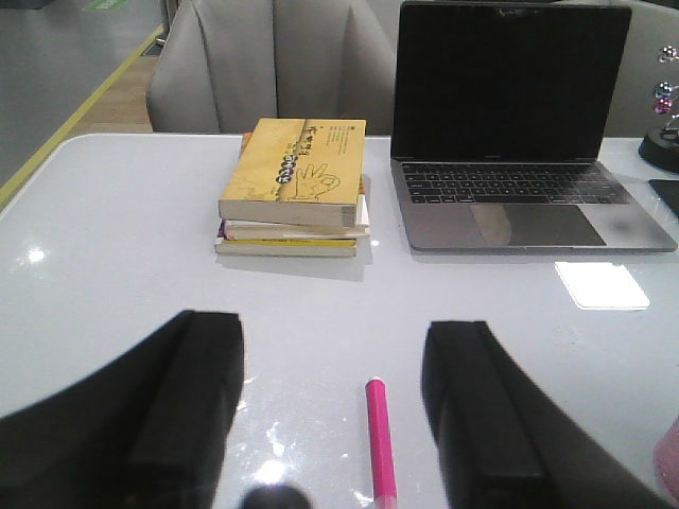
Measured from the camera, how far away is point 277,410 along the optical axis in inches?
16.26

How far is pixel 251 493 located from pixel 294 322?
40.1 cm

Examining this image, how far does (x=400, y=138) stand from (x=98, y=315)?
44.6 centimetres

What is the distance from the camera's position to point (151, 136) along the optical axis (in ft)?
2.61

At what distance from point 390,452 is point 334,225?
0.810 feet

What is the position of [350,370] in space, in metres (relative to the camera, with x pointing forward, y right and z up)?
(0.447, 0.009, -0.120)

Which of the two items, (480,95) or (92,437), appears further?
(480,95)

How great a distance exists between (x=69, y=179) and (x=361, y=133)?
38.6cm

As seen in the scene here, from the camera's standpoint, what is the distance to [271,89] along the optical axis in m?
1.06

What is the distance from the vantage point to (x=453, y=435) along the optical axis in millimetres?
85

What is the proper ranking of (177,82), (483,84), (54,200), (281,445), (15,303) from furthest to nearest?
(177,82), (483,84), (54,200), (15,303), (281,445)

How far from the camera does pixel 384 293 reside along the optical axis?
1.728ft

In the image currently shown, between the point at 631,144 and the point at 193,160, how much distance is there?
2.216ft

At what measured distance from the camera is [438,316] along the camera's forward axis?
50.1cm

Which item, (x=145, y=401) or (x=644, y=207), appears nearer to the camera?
(x=145, y=401)

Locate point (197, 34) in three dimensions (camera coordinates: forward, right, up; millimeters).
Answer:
(975, -265, 366)

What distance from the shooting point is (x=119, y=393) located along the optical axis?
78mm

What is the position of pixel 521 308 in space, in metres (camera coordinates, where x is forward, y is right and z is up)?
(0.514, 0.178, -0.076)

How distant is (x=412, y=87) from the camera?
0.70m

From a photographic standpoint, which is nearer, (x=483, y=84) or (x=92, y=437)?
(x=92, y=437)

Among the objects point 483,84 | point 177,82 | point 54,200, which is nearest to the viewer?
point 54,200

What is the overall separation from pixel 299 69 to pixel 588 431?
84.5cm

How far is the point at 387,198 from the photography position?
2.206 ft
